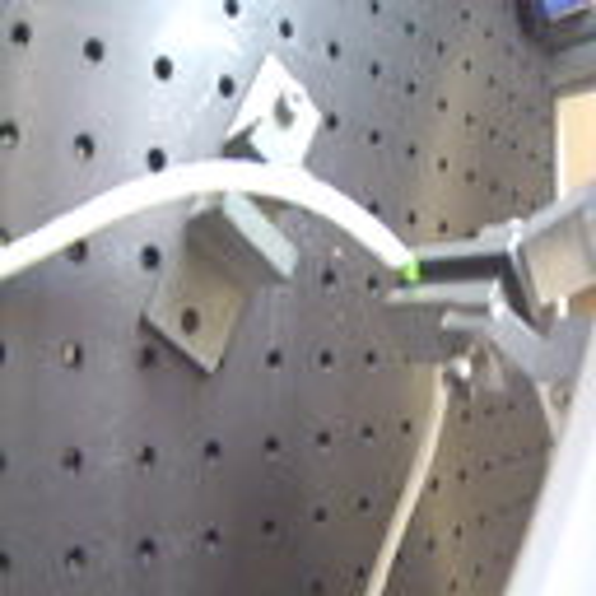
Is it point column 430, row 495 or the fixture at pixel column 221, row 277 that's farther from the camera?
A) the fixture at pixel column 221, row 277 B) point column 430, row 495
B
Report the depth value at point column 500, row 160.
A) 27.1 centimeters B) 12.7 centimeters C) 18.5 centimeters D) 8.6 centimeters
A
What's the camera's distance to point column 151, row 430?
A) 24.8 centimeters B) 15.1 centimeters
B
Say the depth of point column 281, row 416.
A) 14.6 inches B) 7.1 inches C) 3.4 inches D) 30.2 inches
B
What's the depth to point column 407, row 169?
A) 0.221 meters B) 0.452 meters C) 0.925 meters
A
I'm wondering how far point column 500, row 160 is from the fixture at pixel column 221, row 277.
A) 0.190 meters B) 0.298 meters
A
